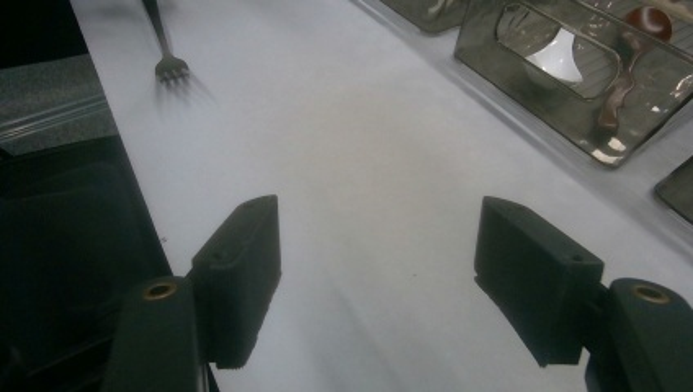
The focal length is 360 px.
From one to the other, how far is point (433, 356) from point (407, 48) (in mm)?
242

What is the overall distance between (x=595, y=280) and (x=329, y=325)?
0.118 meters

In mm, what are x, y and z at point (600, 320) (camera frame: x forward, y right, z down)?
(67, 48, 24)

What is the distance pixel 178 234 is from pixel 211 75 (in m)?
0.135

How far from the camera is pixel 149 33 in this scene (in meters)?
0.291

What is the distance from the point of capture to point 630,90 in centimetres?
19.4

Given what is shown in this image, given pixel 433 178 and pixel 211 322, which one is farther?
pixel 433 178

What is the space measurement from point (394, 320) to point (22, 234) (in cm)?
23.9

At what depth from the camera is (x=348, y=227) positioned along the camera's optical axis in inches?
7.60

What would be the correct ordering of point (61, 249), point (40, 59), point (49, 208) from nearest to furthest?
point (61, 249), point (49, 208), point (40, 59)

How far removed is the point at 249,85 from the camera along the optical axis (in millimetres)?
259

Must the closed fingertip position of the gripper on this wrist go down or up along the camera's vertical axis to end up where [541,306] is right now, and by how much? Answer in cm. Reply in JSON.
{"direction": "down", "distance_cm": 1.7}

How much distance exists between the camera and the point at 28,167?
0.324m

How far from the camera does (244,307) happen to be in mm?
71

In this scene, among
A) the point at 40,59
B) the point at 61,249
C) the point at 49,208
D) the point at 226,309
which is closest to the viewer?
the point at 226,309

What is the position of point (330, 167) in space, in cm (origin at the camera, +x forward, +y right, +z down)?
(21.8, -0.9, -1.8)

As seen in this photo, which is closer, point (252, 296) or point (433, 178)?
point (252, 296)

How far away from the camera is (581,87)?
8.49 inches

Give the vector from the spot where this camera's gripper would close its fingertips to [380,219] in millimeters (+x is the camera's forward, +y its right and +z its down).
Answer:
(85, 10, 6)

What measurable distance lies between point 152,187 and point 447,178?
173mm

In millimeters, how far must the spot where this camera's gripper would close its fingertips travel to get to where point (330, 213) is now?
88

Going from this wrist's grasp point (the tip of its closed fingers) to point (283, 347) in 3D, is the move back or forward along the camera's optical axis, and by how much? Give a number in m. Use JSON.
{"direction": "forward", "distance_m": 0.044}

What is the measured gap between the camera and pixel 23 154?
0.341m

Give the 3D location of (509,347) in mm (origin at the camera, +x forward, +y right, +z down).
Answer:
(160, 74, 69)

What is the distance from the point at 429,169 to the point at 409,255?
0.062 meters

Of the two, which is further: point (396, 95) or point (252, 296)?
point (396, 95)

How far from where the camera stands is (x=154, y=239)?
19.6cm
